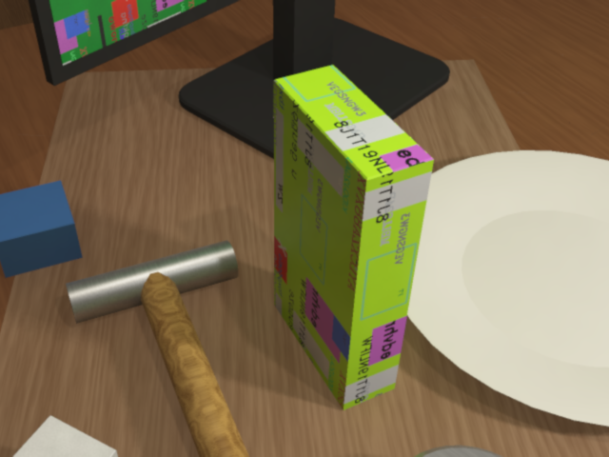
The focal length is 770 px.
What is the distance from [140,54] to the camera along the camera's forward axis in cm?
75.6

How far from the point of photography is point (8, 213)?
20.53 inches

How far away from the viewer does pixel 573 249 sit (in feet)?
1.814

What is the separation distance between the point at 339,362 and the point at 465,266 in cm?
14.9

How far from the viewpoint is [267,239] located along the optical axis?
1.833 feet

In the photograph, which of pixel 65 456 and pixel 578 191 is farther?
pixel 578 191

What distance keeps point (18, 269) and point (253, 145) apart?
217 millimetres

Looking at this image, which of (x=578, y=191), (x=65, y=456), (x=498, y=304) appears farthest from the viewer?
(x=578, y=191)

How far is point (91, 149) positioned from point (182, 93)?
101mm

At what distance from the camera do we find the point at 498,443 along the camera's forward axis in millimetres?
437

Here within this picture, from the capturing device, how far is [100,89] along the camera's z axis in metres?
0.707

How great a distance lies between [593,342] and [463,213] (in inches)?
5.24

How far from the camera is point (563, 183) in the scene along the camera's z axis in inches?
23.53

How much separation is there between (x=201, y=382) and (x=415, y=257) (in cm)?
14.2

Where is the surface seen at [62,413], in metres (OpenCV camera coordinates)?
(-0.141, 0.108, 0.442)

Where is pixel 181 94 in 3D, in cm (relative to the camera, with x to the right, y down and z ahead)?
(-11.1, -12.0, 68.4)

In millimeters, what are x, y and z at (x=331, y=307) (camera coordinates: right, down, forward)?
(15, 43, 418)

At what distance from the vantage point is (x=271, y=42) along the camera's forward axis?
75.9 cm

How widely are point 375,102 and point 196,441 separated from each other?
0.373 m

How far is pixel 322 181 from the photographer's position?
379mm

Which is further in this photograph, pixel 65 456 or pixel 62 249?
pixel 62 249

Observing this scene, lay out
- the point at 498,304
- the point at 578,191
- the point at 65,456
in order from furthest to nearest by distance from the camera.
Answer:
the point at 578,191, the point at 498,304, the point at 65,456
